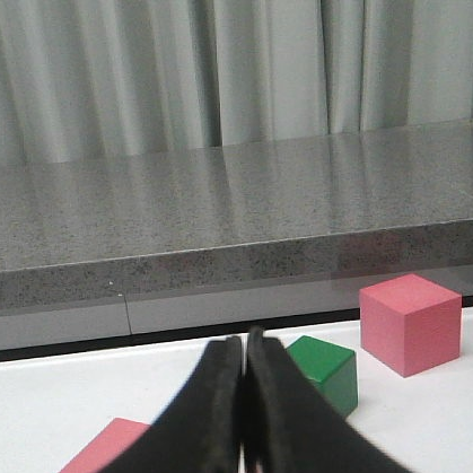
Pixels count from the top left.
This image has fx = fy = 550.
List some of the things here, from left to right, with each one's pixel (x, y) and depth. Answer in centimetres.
1. green cube: [331, 368], 40.1 cm
2. red cube: [411, 323], 45.0 cm

